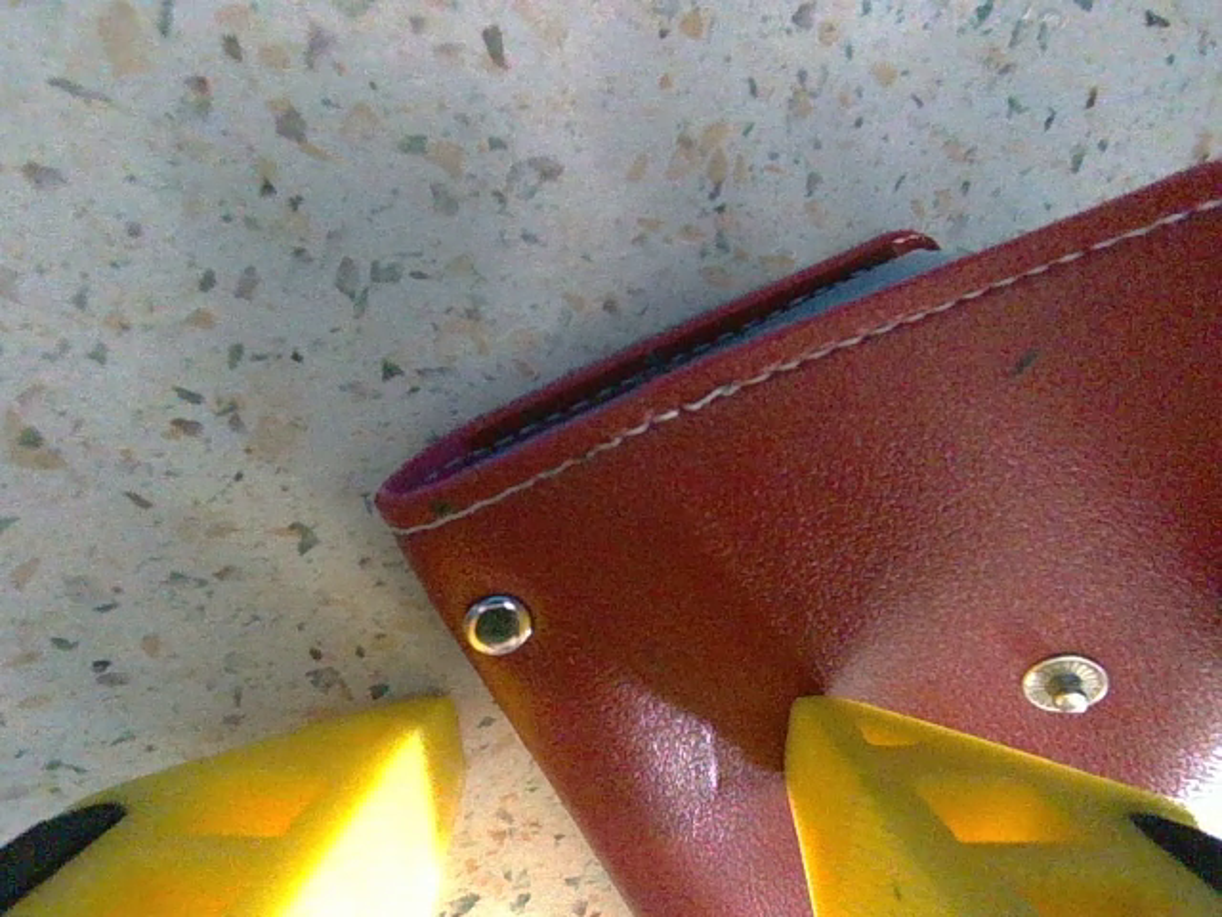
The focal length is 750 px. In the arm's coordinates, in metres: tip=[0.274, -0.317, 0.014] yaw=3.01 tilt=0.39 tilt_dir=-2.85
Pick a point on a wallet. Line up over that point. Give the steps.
Wallet: at (888, 495)
Going straight down, the gripper lands at: (621, 730)
Error right in the image ≈ 0.024 m
Error up in the image ≈ 0.033 m
Image right, in the arm's axes = (cos(yaw), sin(yaw)) = (cos(3.01), sin(3.01)) = (-0.991, 0.131)
Image up, in the arm's axes = (-sin(yaw), cos(yaw)) = (-0.131, -0.991)
Move = error right · image right + error up · image up = 0.024 · (-0.991, 0.131) + 0.033 · (-0.131, -0.991) = (-0.028, -0.030) m
Goal = tip + move = (0.274, -0.317) + (-0.028, -0.030) = (0.246, -0.347) m
Length of the move = √((-0.028)² + (-0.030)²) = 0.041 m
Lined up already (within 0.02 m)? 0.041 ≥ 0.02, so no
